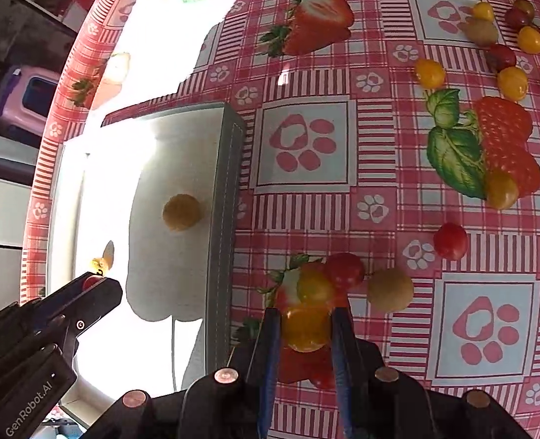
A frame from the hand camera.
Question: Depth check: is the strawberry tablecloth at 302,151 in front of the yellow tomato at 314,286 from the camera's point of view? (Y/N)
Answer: N

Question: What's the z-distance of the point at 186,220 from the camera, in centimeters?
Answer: ~21.0 centimeters

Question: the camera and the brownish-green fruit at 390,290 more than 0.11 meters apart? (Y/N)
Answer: Y

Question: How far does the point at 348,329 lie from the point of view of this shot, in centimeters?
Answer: ~9.7 centimeters

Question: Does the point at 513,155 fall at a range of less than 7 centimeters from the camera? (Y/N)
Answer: N

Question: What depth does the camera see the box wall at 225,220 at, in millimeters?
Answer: ~200 millimeters

